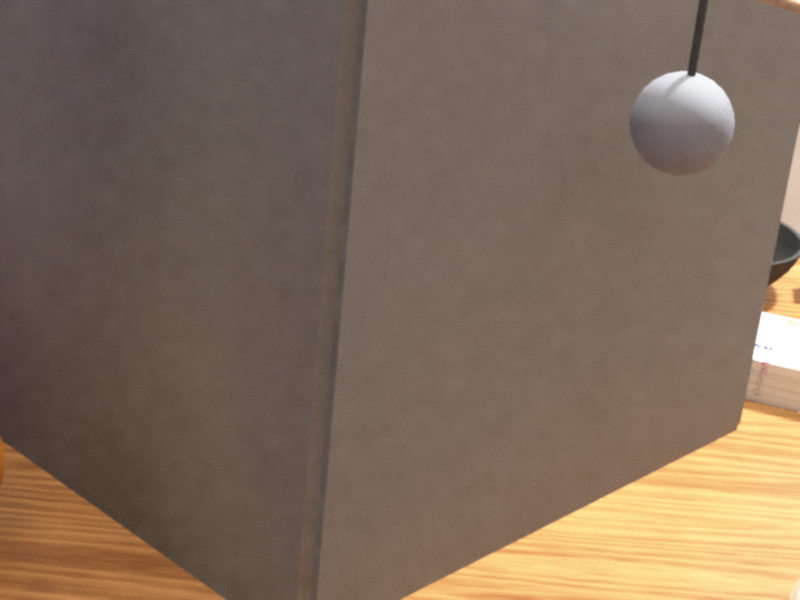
Input: Distance between the ball at 682,123 and the spot at pixel 576,390 please
Measure in metres. Return JSON.
Output: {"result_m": 0.181}
Input: distance camera the ball at 682,123
Measure in metres. Return JSON.
Output: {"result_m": 0.673}
Input: How far back from the lens is the spot at pixel 189,449 in metres? Return JSON.
Output: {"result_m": 0.746}
Input: Estimate depth: the spot at pixel 538,386. Measure in metres. Return JSON.
Output: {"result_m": 0.786}
Input: How much distance lies between the spot at pixel 82,278 and the spot at pixel 189,449, point to point in metres? Return JSON.
Output: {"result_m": 0.097}
Input: how far is the spot at pixel 182,330 from the spot at pixel 676,37 in real life
Measure in metres. Return JSON.
Output: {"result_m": 0.261}
Input: What's the distance from my viewpoint to the spot at pixel 194,358 in metres? Return JSON.
Output: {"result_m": 0.727}
Input: i need the depth for the spot at pixel 676,37
Measure in metres. Return JSON.
Output: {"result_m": 0.766}
